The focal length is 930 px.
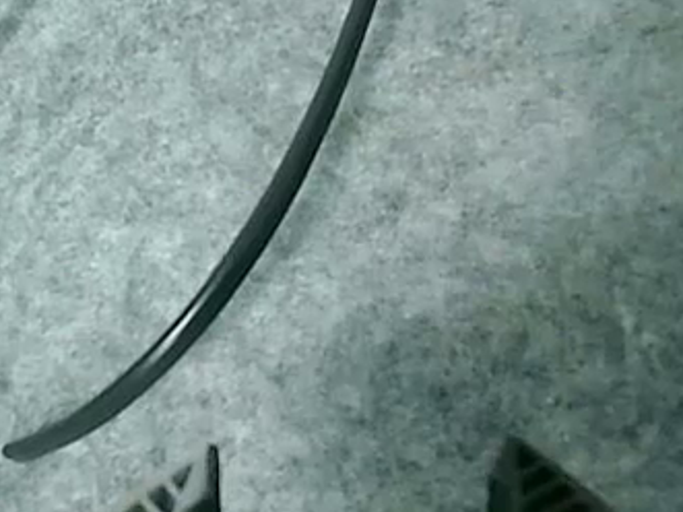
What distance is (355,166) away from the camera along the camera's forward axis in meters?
0.17

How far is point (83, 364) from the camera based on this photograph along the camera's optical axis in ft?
0.57

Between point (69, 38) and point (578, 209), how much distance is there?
10.9 centimetres

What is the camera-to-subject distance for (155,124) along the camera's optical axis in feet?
0.60

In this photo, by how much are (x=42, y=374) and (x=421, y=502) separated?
0.08 metres

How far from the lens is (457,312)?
0.16 metres

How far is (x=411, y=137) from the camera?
0.555 feet

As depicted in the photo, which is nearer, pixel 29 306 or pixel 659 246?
pixel 659 246

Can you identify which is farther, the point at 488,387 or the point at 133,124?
the point at 133,124

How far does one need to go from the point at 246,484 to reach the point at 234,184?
0.182 ft

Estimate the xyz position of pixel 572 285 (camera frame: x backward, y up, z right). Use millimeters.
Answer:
(-156, -5, 38)

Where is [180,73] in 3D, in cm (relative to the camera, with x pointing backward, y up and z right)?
(-18.5, 3.6, -3.2)

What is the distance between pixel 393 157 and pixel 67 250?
6.6 cm

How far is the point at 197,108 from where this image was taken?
0.18 metres

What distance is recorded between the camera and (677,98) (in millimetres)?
160

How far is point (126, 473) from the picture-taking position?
0.547 ft
